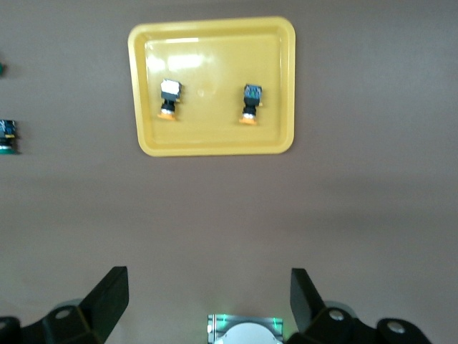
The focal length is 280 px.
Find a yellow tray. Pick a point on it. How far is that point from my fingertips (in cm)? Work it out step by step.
Where the fingertips would meet: pixel (212, 274), depth ~ 16.4 cm
Yellow tray: pixel (213, 56), depth ~ 58.1 cm
Ahead = object depth - fingertip depth = 58.1 - 16.4 = 41.7 cm
Right of the fingertips ~ -2.5 cm
Down from the fingertips ~ -30.4 cm
Total distance = sqrt(ahead**2 + right**2 + down**2) = sqrt(41.7**2 + (-2.5)**2 + (-30.4)**2) = 51.7 cm
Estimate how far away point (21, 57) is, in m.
0.599
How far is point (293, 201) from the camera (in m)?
0.642
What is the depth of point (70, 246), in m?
0.702
